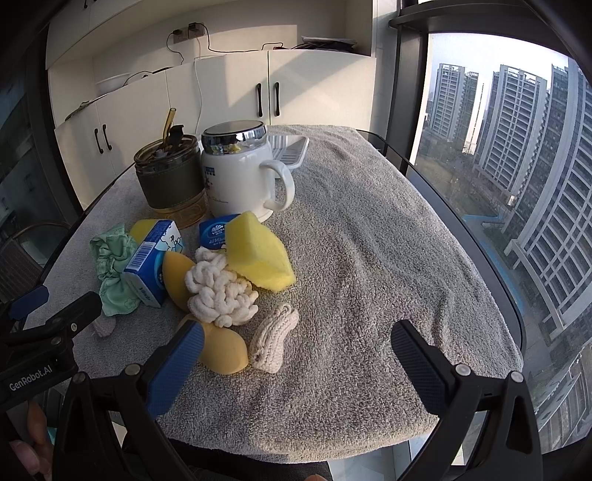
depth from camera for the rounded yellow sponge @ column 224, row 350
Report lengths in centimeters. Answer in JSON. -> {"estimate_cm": 14.3}
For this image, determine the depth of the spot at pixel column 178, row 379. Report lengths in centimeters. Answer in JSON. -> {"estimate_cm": 7.5}
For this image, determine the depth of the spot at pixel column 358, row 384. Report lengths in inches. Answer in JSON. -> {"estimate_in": 5.9}
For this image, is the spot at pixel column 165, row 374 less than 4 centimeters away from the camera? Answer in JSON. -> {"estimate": false}
